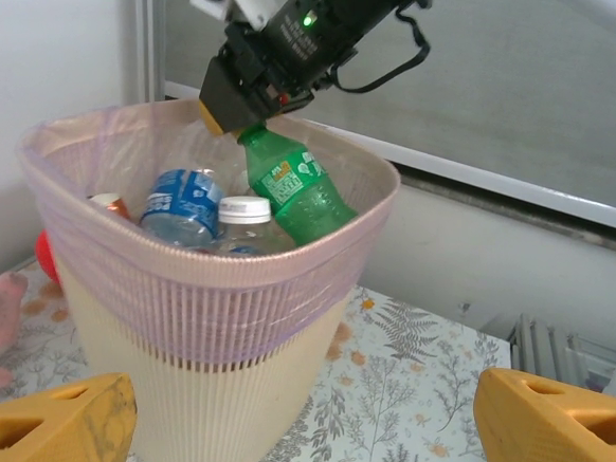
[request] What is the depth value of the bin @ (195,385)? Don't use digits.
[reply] twenty-eight centimetres
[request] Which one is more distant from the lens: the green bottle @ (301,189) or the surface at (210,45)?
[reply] the surface at (210,45)
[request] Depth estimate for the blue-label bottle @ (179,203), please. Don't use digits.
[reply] thirty-three centimetres
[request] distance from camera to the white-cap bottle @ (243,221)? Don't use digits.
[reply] thirty-two centimetres
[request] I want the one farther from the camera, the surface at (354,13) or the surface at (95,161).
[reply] the surface at (95,161)
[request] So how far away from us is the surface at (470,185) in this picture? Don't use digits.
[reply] seventy centimetres
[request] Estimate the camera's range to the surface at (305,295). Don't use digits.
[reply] twenty-seven centimetres
